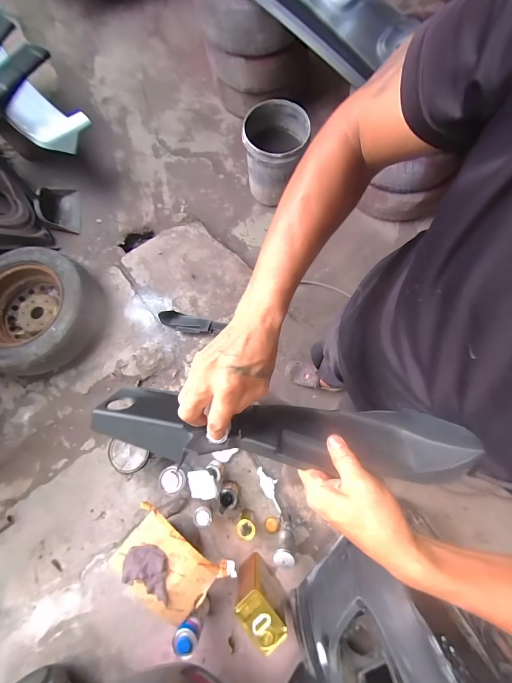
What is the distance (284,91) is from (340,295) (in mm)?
1115

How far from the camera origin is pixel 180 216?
61.55 inches

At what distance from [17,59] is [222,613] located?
265.2 centimetres

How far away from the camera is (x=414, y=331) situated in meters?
0.301

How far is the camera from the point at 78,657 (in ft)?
3.546

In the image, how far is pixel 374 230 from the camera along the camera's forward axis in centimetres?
150.5

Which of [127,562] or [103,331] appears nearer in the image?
[127,562]

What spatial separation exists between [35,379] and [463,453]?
1616mm

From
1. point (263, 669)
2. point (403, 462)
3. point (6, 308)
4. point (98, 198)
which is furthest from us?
point (98, 198)

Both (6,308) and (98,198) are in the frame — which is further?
(98,198)

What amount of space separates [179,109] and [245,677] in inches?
106.77

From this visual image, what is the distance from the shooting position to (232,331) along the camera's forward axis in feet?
1.044

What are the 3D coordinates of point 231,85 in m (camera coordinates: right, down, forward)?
(-0.123, -1.267, 1.407)

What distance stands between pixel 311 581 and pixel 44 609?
3.442ft

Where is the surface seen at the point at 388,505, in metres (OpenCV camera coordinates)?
(0.124, 0.154, 0.268)

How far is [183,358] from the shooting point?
1.334m

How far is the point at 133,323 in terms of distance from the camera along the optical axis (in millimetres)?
1395

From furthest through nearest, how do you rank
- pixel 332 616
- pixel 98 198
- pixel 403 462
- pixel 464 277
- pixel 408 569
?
pixel 98 198 → pixel 332 616 → pixel 403 462 → pixel 408 569 → pixel 464 277

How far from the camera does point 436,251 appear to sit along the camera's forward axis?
0.752 feet

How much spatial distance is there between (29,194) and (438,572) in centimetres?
202.7

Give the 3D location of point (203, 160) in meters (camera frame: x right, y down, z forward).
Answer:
(-0.299, -1.040, 1.631)

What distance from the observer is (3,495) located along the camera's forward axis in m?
1.218

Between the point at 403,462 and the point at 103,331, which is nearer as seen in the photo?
the point at 403,462
